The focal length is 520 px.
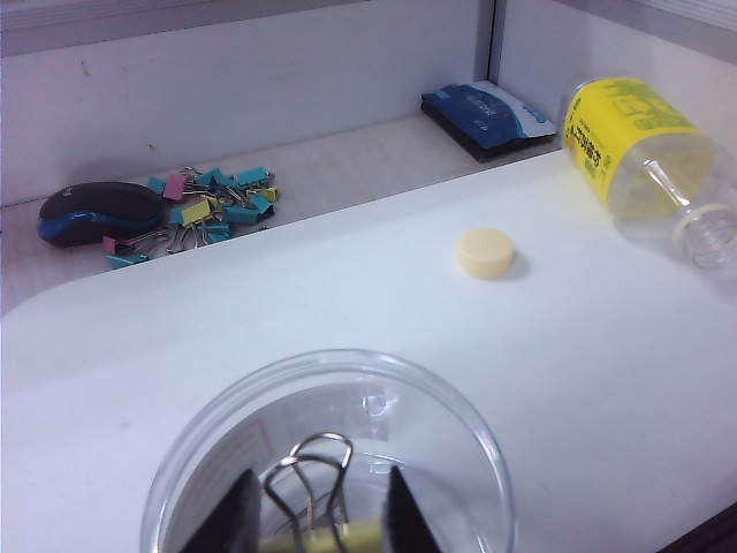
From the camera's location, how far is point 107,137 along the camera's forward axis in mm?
488

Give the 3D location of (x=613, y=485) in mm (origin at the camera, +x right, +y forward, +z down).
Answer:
(93, 207, 83)

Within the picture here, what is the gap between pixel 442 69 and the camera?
0.58 meters

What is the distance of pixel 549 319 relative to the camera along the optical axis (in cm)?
27.6

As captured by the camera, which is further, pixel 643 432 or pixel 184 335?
pixel 184 335

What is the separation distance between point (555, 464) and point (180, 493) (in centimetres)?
14.4

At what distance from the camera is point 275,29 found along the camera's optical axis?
490 mm

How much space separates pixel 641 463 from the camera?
0.21 metres

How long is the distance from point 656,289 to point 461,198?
137 mm

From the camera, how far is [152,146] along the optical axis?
509mm

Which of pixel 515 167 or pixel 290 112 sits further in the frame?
pixel 290 112

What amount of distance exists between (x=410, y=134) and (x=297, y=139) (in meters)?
0.12

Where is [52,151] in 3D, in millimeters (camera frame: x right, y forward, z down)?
(-293, 477, -112)

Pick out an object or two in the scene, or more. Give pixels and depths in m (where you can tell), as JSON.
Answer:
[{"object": "round transparent plastic box", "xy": [334, 398]}, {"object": "counter", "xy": [346, 298], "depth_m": 0.294}]

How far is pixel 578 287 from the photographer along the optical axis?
0.962ft

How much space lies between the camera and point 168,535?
151mm

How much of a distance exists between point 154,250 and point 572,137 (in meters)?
0.34

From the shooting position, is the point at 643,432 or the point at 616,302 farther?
the point at 616,302
